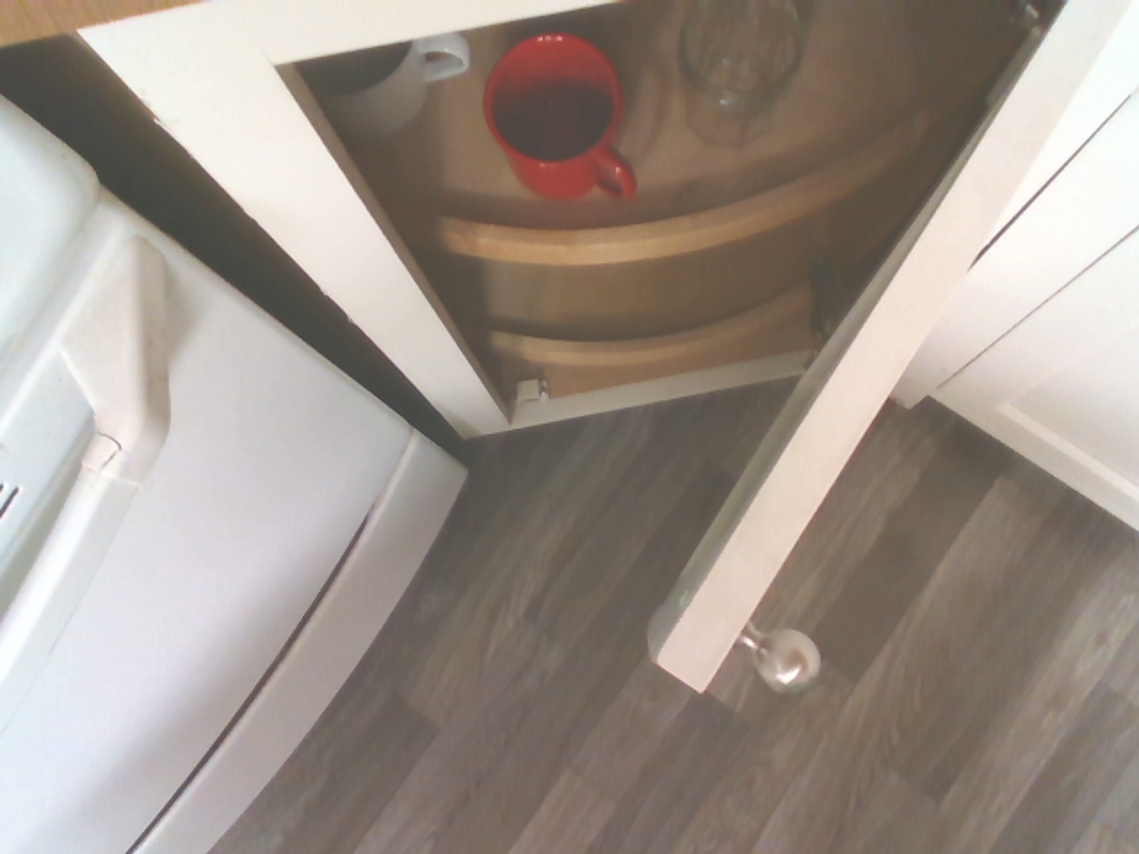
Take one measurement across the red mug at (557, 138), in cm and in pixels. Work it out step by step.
Physical span ~ 10.9 cm
Opposite edges: (541, 37), (568, 198)
Span in pixels = sqrt((568 - 541)**2 + (198 - 37)**2) = 163 px
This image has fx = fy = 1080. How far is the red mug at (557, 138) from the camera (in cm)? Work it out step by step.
Depth = focal length * physical span / span in pixels = 1080 * 10.9 / 163 = 72.2 cm
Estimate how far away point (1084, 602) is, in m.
1.123
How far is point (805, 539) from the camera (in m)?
1.150
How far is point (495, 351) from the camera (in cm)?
107.5
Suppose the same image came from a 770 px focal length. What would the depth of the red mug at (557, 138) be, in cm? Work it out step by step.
Depth = focal length * physical span / span in pixels = 770 * 10.9 / 163 = 51.5 cm
